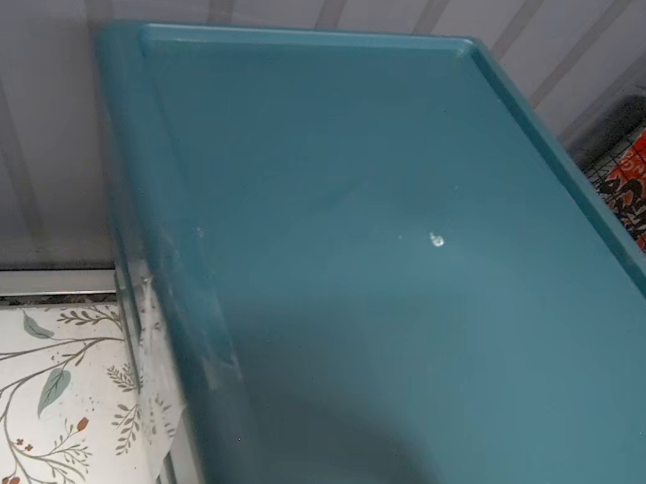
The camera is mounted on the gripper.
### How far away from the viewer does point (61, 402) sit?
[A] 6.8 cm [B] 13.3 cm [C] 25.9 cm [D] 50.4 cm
C

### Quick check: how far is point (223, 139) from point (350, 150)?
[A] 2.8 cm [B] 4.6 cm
B

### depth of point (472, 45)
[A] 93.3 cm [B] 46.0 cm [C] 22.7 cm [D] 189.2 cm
C

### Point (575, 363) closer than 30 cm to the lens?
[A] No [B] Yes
B

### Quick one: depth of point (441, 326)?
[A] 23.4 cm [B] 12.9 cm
B

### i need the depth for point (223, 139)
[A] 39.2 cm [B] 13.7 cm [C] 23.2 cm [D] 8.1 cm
B

